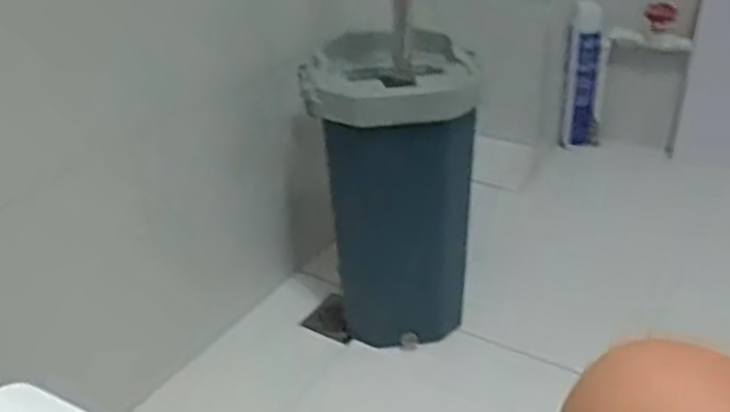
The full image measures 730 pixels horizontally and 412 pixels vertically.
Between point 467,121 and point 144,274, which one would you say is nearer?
point 467,121

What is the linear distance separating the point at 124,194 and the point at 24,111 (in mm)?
217

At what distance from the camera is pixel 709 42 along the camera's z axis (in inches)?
34.65

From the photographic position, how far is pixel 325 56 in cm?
117.6

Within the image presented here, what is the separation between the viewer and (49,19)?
1181 millimetres

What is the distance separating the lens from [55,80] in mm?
1213

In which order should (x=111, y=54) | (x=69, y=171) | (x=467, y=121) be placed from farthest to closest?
(x=69, y=171), (x=111, y=54), (x=467, y=121)

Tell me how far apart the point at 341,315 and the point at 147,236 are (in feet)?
1.294

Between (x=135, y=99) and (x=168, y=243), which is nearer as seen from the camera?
(x=135, y=99)

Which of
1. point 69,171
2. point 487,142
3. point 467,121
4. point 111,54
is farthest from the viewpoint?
point 487,142

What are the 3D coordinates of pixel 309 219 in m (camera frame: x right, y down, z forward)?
(-0.098, 0.025, 1.274)

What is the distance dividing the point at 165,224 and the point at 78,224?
0.541 feet

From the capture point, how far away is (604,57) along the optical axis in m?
1.940

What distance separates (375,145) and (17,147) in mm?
676

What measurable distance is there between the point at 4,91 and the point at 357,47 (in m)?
0.610

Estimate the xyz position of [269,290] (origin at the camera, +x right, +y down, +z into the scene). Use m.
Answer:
(-0.183, 0.161, 1.375)

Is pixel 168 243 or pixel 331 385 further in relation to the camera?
pixel 168 243

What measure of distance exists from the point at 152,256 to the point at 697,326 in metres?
1.040

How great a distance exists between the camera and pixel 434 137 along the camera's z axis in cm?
100.7

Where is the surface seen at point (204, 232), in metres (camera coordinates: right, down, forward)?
(-0.296, 0.049, 1.321)

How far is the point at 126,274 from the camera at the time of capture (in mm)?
1359

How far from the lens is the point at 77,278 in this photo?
1355mm

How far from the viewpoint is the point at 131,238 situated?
1343mm
